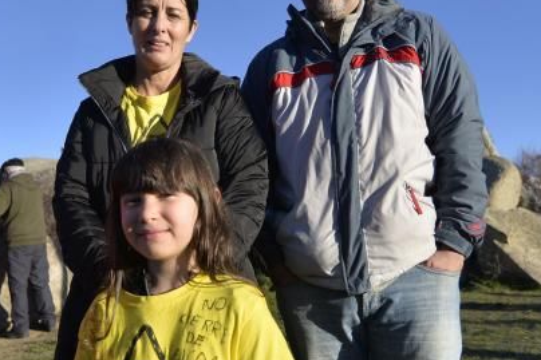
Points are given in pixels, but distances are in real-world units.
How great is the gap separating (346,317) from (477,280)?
901cm

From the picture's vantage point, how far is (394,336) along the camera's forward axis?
2.02 meters

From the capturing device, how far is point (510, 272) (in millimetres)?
10138

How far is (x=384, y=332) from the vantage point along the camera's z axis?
2044 mm

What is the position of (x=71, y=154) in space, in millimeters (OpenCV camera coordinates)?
(-633, -80, 2087)

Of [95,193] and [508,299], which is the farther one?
[508,299]

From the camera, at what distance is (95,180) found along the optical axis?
204 centimetres

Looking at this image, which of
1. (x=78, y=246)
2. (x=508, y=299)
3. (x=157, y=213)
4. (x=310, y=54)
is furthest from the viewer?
(x=508, y=299)

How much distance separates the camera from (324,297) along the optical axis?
211cm

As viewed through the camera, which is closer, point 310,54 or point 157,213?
point 157,213

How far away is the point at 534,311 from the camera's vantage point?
8.07m

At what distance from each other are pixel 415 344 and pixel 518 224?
9.38 metres

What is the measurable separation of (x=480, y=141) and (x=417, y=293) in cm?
53

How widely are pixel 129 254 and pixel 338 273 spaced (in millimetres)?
655

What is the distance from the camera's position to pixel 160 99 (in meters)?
2.15

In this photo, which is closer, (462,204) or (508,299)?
(462,204)

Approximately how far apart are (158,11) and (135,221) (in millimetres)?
767

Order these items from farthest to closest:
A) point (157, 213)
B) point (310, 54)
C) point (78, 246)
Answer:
point (310, 54)
point (78, 246)
point (157, 213)

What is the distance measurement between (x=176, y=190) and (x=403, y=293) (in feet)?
2.67

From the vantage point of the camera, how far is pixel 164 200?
1.60 metres

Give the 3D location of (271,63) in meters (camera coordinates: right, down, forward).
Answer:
(-0.01, -0.38, 2.31)

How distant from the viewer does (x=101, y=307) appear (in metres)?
1.65

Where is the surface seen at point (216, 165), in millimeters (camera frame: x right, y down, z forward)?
(-167, -41, 2021)
